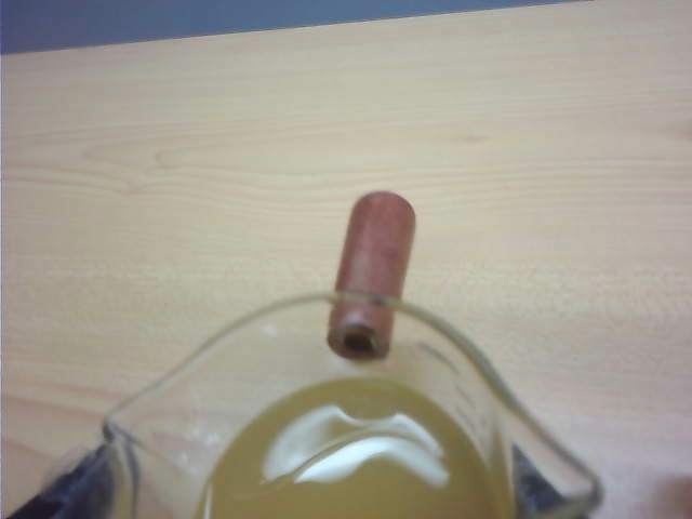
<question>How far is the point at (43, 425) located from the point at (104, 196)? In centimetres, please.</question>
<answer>They're about 12.9 cm apart.</answer>
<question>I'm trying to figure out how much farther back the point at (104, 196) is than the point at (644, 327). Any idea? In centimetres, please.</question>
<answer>10.0 cm behind.</answer>
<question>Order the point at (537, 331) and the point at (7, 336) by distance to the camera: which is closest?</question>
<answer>The nearer one is the point at (537, 331).</answer>
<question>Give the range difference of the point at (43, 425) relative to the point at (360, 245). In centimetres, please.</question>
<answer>Something like 2.9 cm.</answer>
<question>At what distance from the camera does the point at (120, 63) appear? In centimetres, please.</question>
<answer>Roughly 39.9 cm from the viewpoint.</answer>
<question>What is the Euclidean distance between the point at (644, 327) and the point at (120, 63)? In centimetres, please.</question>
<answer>That's roughly 41.3 cm.</answer>
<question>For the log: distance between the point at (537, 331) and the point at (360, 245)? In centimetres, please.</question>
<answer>About 6.6 cm.</answer>
